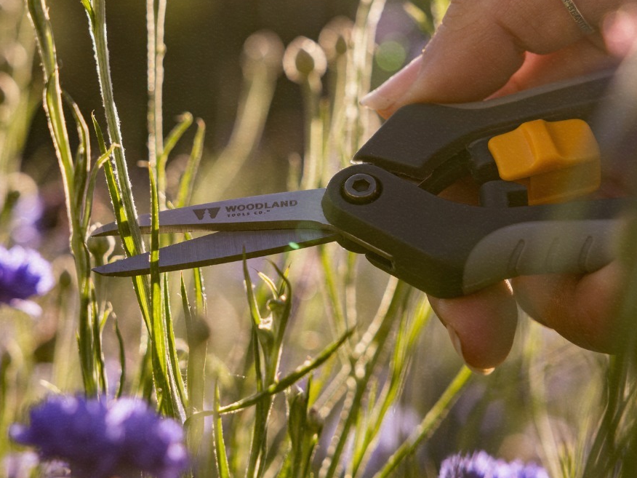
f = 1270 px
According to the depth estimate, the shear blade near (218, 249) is 9.9 inches from the camera.
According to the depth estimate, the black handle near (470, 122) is 11.0 inches from the camera.
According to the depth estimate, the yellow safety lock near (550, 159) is 10.4 inches from the camera.
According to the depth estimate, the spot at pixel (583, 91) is 10.8 inches from the camera.
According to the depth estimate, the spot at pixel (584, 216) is 10.0 inches from the camera.
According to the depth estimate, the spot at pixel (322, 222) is 10.3 inches from the camera.
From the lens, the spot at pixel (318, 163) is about 11.6 inches away.
